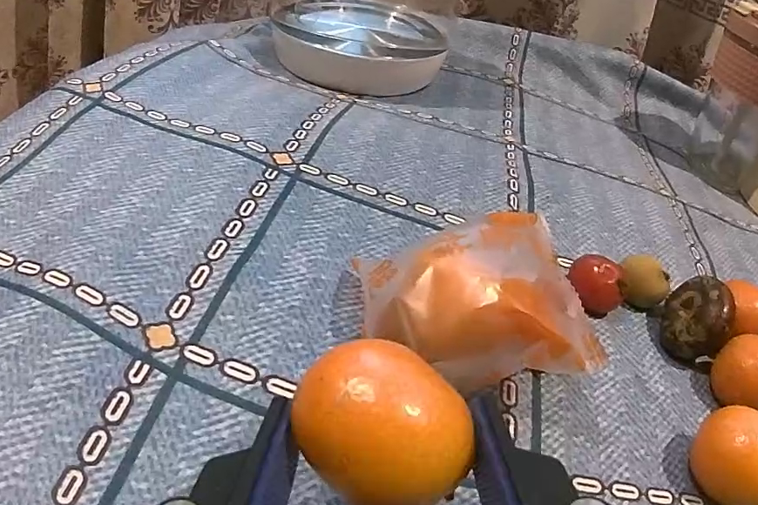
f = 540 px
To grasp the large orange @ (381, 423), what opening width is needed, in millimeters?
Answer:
38 mm
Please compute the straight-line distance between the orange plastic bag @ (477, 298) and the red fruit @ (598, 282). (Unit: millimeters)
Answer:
100 mm
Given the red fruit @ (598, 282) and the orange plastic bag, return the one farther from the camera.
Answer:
the red fruit
